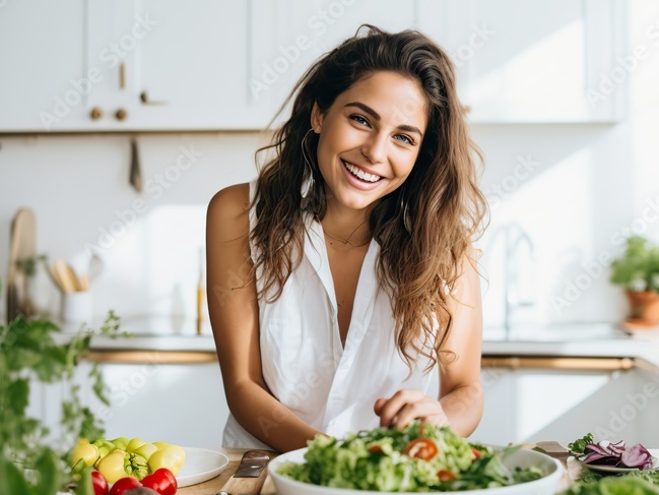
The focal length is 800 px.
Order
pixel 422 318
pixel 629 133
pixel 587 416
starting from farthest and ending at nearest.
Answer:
1. pixel 629 133
2. pixel 587 416
3. pixel 422 318

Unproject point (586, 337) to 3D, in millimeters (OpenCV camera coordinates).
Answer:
(930, 327, 2857)

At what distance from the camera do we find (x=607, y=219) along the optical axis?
316 cm

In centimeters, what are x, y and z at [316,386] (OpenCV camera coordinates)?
(-3, 30, 174)

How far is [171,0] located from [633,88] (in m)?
1.81

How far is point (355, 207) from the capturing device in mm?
1643

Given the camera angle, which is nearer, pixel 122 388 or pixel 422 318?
pixel 422 318

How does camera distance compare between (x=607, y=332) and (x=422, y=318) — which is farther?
(x=607, y=332)

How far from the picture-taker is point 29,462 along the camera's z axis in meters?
0.76

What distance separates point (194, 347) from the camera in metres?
2.68

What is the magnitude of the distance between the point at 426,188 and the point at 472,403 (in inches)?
18.3

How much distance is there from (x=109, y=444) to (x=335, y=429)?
53cm

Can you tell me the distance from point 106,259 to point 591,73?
206cm

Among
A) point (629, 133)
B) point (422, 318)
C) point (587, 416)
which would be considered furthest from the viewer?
point (629, 133)

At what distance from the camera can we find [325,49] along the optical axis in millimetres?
2916

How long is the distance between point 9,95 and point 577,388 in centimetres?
232

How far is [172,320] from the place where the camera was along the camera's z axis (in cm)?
325

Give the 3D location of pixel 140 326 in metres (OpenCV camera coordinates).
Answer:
(-0.70, 0.29, 3.00)

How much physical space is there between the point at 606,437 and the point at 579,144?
1.21 m

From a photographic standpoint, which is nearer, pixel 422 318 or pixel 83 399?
pixel 422 318

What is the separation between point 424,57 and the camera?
5.41 feet

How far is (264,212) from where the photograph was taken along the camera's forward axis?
5.75 feet

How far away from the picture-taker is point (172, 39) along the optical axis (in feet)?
9.78
